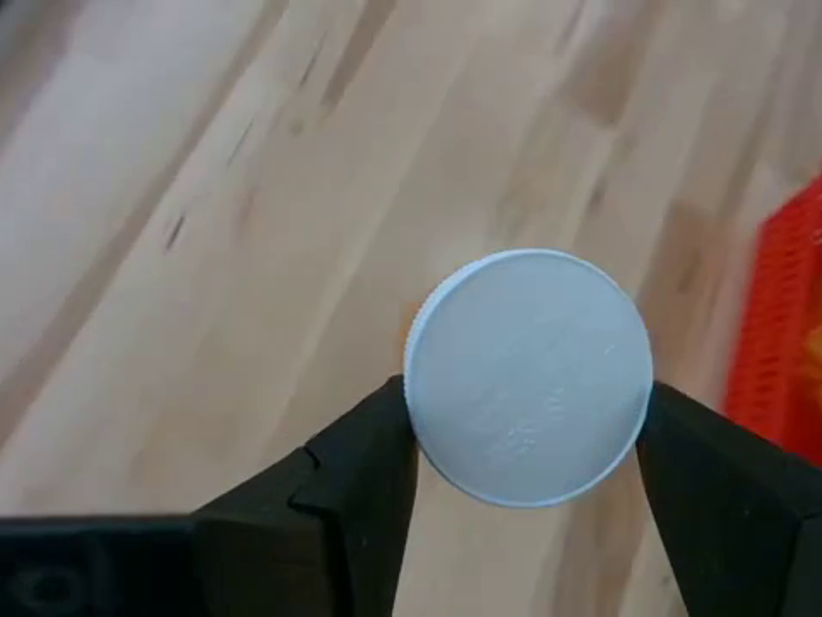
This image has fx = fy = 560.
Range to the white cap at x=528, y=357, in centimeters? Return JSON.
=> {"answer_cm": 9.7}
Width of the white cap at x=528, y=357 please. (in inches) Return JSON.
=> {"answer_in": 1.7}
